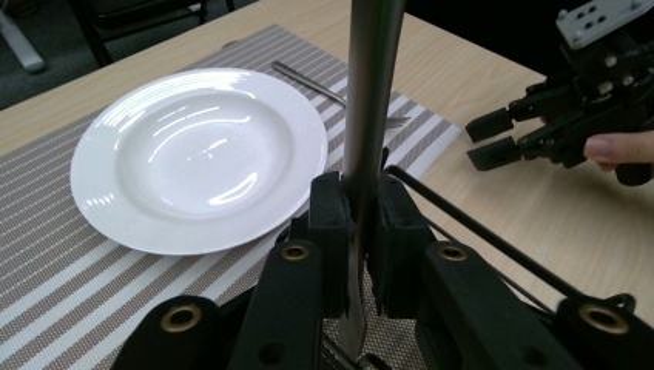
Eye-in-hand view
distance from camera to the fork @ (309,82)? About 394 mm
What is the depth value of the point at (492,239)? About 142 mm
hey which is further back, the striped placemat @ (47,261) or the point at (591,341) The striped placemat @ (47,261)
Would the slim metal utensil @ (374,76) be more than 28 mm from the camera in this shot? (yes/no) Yes
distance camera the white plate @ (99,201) About 251 mm
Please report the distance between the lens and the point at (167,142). About 320 mm
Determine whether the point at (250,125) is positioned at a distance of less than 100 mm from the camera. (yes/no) No
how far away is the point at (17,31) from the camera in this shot About 1415 mm
